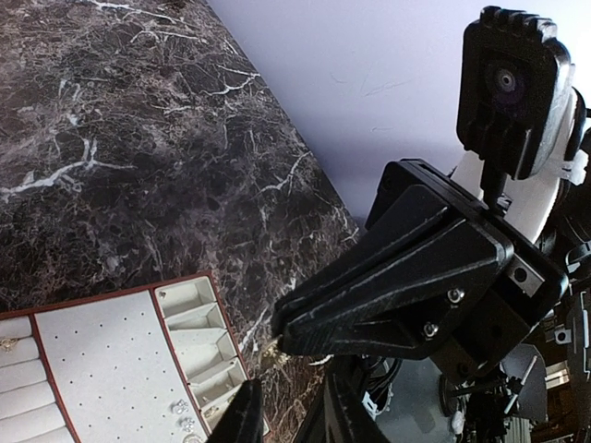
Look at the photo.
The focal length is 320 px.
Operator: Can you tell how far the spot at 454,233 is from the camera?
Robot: Its depth is about 103 millimetres.
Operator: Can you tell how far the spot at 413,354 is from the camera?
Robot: Its depth is about 122 millimetres.
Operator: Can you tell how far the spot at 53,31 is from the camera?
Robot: Its depth is about 231 millimetres.
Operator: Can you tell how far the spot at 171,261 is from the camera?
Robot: Its depth is about 264 millimetres.
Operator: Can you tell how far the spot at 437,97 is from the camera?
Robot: Its depth is about 502 millimetres.
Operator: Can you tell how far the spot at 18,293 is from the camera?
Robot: Its depth is about 154 millimetres.
